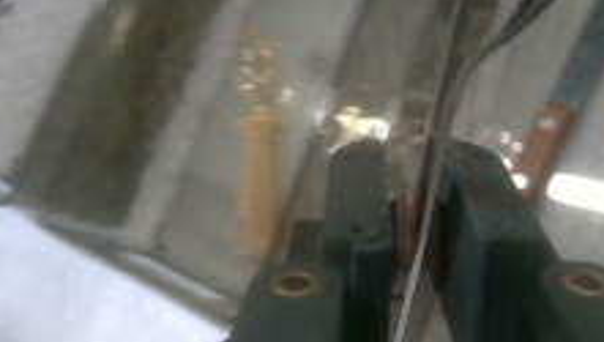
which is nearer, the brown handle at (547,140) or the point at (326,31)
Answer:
The brown handle at (547,140)
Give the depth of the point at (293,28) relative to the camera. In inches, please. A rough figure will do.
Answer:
~14 in
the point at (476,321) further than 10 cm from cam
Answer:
No
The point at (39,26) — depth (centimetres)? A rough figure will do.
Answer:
~47 cm
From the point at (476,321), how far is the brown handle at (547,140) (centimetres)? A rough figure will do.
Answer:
~19 cm
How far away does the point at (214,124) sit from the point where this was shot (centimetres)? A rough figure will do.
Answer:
~37 cm
